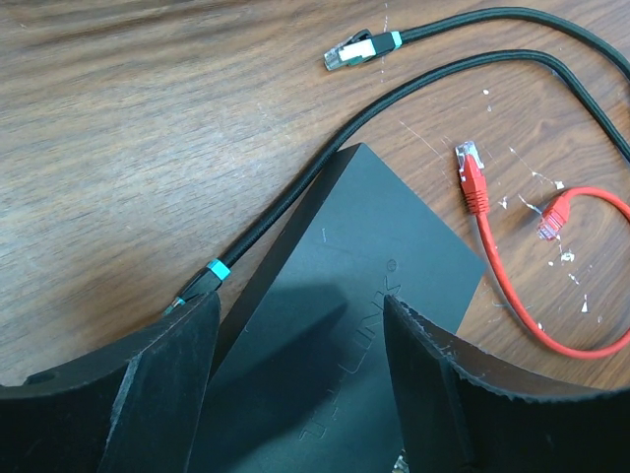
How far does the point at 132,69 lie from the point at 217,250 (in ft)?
0.256

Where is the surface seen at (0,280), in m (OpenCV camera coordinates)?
(-0.108, 0.014, 0.128)

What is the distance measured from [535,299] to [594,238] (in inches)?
3.44

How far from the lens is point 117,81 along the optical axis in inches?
5.72

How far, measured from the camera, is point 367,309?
0.553 feet

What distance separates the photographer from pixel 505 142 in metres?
0.252

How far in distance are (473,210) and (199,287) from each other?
162 millimetres

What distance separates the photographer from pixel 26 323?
13.1 centimetres

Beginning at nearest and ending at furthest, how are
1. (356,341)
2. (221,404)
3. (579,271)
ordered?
(221,404) < (356,341) < (579,271)

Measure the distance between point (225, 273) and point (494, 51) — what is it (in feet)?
0.723

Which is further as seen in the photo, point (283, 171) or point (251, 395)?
point (283, 171)

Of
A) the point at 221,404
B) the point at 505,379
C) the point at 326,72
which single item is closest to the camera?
the point at 505,379

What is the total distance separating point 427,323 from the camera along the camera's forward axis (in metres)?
0.109

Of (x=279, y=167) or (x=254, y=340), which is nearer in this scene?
(x=254, y=340)

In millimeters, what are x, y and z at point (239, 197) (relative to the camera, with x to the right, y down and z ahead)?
(-36, -18, 167)

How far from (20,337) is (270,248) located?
95 millimetres

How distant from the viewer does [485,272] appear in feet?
0.794

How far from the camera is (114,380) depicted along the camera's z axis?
2.84 inches

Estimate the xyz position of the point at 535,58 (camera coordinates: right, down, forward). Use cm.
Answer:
(14.9, -12.6, 26.5)

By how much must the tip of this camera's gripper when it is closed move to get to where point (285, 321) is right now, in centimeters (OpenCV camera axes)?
(-0.6, 0.8, 0.1)

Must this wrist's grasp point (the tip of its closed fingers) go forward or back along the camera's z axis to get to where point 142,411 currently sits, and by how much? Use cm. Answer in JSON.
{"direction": "back", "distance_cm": 6.5}

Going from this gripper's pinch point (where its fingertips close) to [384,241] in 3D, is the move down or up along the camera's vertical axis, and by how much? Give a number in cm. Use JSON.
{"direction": "up", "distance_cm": 2.3}

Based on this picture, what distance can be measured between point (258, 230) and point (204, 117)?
52 mm

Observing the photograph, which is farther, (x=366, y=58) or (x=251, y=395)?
(x=366, y=58)

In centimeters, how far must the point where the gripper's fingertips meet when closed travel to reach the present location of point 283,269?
1.5

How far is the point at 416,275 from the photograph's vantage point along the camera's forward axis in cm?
18.3

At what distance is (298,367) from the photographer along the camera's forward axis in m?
0.152
